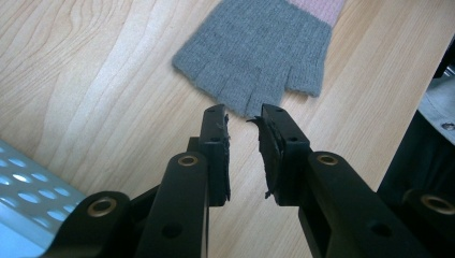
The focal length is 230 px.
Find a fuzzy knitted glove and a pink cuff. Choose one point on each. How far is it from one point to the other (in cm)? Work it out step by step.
Fuzzy knitted glove: at (253, 52), depth ≈ 18.6 cm
Pink cuff: at (324, 12), depth ≈ 20.2 cm
Gap in the image plane ≈ 7.5 cm
Depth gap = 20.2 − 18.6 = 1.6 cm
Distance = √(gap in the image plane² + depth gap²) = √(7.5² + 1.6²) = 7.7 cm
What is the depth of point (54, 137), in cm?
15.9
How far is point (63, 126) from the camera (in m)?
0.161
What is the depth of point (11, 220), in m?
0.080
